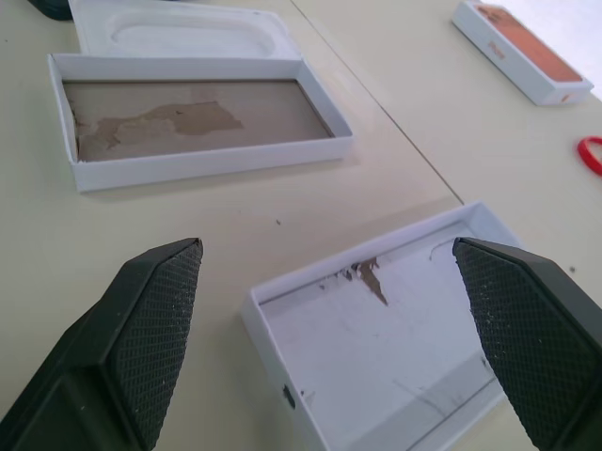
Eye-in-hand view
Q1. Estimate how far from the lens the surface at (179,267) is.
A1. 8.5 cm.

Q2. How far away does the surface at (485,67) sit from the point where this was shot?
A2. 47.7 cm.

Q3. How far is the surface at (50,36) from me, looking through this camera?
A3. 26.1 cm.

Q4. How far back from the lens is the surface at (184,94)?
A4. 26.9 cm.

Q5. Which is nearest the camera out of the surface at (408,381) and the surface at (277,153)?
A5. The surface at (408,381).

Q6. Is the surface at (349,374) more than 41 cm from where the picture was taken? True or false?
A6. False.

